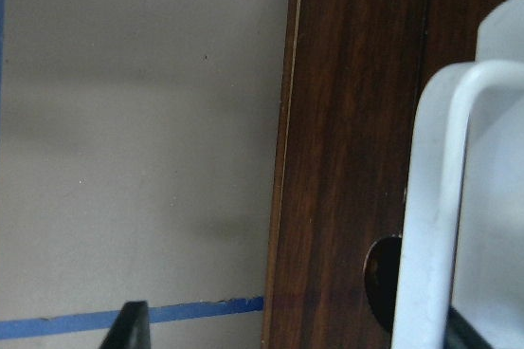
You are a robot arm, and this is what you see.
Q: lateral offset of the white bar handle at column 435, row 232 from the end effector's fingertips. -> 41 millimetres right
